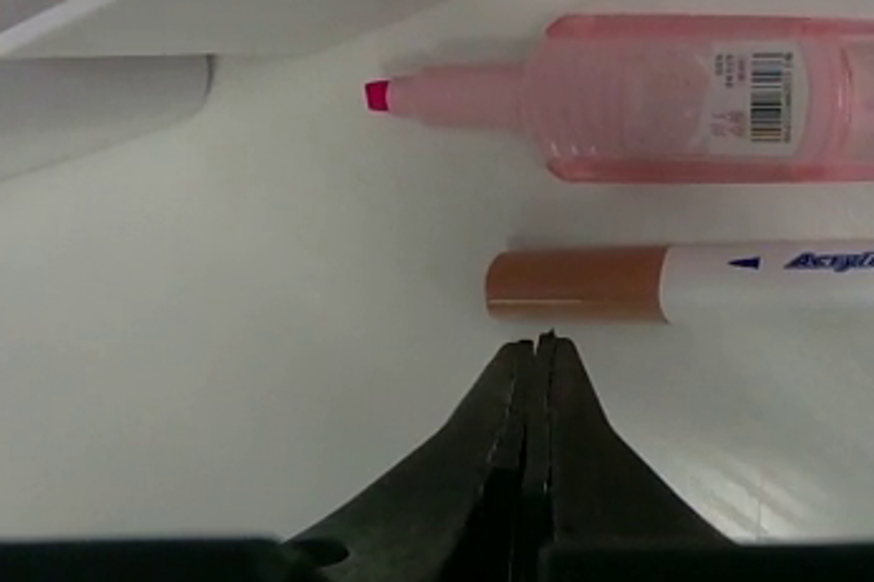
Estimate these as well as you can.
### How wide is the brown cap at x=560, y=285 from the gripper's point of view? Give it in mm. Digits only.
11

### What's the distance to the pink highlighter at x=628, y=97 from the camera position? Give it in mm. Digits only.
151

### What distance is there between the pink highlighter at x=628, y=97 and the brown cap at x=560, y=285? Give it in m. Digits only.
0.03

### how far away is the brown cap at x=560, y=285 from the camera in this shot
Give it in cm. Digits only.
16

